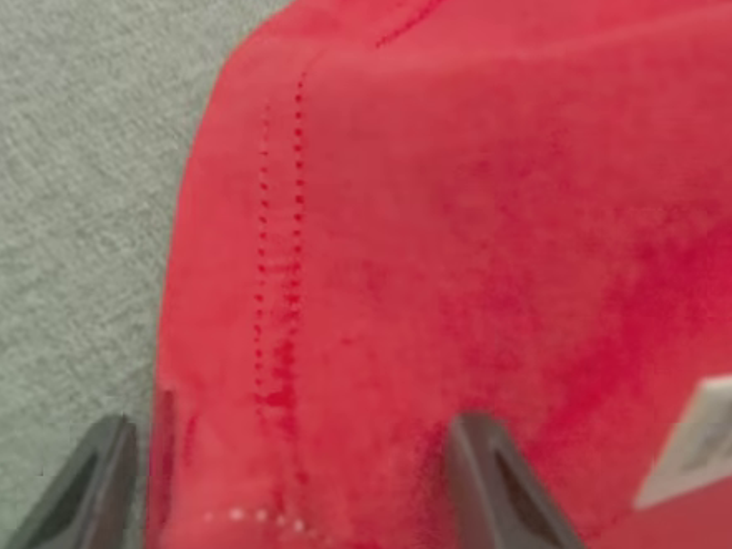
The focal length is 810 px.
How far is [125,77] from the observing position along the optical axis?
0.13m

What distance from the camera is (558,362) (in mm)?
108

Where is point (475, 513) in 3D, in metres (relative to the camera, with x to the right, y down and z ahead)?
(0.012, 0.026, 0.085)

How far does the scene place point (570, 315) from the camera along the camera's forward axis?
0.361ft

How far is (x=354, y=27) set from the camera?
0.453 feet

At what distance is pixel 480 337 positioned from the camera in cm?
10.8

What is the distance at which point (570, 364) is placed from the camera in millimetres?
108

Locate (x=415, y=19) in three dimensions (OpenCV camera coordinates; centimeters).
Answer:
(0.8, -4.1, 14.0)

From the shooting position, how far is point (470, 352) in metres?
0.11

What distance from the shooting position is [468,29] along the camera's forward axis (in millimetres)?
138

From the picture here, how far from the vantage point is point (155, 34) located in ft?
0.46

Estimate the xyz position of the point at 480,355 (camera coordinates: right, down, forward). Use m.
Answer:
(0.015, 0.011, 0.107)
